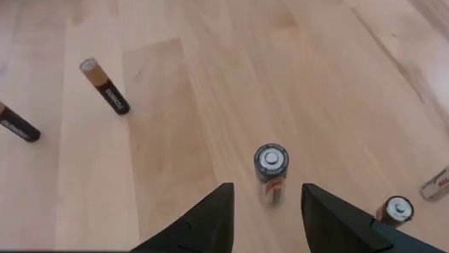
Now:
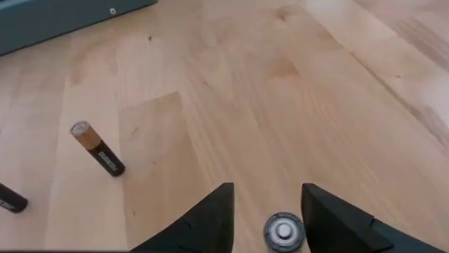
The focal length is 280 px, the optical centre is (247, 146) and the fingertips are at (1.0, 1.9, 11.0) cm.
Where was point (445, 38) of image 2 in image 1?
[444, 0]
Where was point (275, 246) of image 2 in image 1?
[262, 169]
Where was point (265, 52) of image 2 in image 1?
[267, 2]
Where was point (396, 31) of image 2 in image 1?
out of view
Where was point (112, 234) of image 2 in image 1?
[120, 169]
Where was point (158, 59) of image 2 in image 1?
[159, 3]
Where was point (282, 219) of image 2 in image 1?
[270, 148]
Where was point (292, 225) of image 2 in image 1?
[279, 154]
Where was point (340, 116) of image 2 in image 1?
[333, 71]
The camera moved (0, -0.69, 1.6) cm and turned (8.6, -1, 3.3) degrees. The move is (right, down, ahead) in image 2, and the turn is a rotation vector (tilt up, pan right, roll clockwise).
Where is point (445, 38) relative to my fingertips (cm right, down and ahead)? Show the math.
Same point in image 1: (444, 0)
Lens distortion: small
Corrected for the turn = (444, 0) rotated by (-8.6, 1, -3.3) degrees = (431, 38)
Shift in x = 431 − 445 = -14 px
Pixels from centre = 431 − 247 = 184 px
Depth = (focal length × move right − pixels from centre × move ahead) ÷ shift = (280 × 0 − 184 × 1.6) ÷ (-14) = (0 − 294.4) ÷ (-14) = -294.4 ÷ (-14) = 21.0 cm
Right of the camera ≈ 15.0 cm
Down from the camera ≈ -8.3 cm
From the fingertips = (right, down, depth) − fingertips = (15.0, -8.3, 21.0) − (1.0, 1.9, 11.0) = (14.0, -10.2, 10.0) cm
Is that point where the fingertips would close? no
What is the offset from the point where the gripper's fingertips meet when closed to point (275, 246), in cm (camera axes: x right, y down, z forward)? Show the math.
Same point in image 1: (262, 169)
Lens distortion: small
Corrected for the turn = (262, 169) rotated by (-8.6, 1, -3.3) degrees = (270, 211)
Shift in y = 211 − 246 = -35 px
Pixels from centre = 211 − 146 = 65 px
Depth = (focal length × move down − pixels from centre × move ahead) ÷ shift = (280 × (-0.69) − 65 × 1.6) ÷ (-35) = (-193.2 − 104) ÷ (-35) = -297.2 ÷ (-35) = 8.5 cm
Right of the camera = (x − centre x) × depth ÷ focal length = (275 − 247) × 8.5 ÷ 280 = 0.8 cm
Down from the camera = (y − centre y) × depth ÷ focal length = (246 − 146) × 8.5 ÷ 280 = 3.0 cm
From the fingertips = (right, down, depth) − fingertips = (0.8, 3.0, 8.5) − (1.0, 1.9, 11.0) = (-0.2, 1.1, -2.5) cm
Is that point where the fingertips would close? maybe
